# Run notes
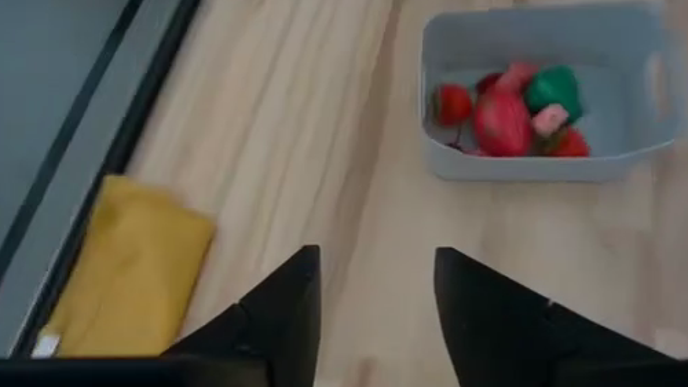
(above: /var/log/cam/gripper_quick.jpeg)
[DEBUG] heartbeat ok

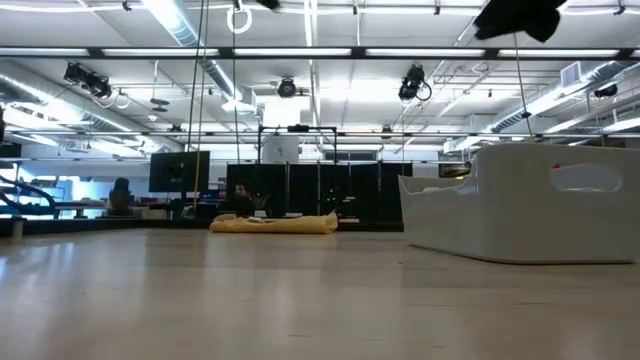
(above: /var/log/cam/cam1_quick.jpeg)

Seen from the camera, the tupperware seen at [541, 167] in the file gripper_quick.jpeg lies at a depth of 379 millimetres.
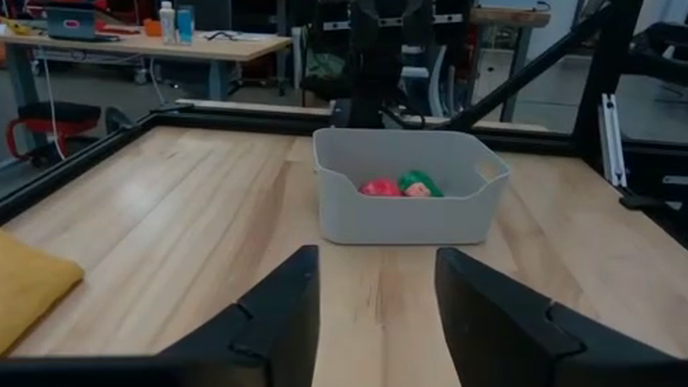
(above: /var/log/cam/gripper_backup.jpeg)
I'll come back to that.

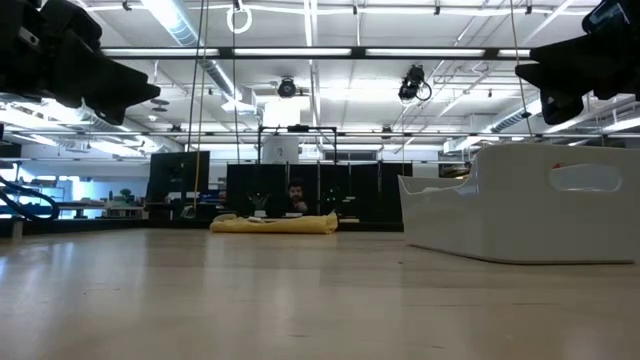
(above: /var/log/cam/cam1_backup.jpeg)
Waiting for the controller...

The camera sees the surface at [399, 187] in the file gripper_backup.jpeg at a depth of 516 millimetres.
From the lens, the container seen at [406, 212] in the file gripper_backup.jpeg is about 444 millimetres away.
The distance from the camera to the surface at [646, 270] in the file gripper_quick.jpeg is 372 millimetres.
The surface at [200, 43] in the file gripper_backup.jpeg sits 2223 millimetres from the camera.
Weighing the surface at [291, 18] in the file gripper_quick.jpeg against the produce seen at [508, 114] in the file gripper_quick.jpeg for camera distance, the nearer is the produce seen at [508, 114] in the file gripper_quick.jpeg.
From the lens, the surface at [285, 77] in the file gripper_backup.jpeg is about 4360 millimetres away.
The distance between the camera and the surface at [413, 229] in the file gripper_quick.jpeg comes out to 417 millimetres.
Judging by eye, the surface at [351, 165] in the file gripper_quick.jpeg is 451 millimetres from the camera.
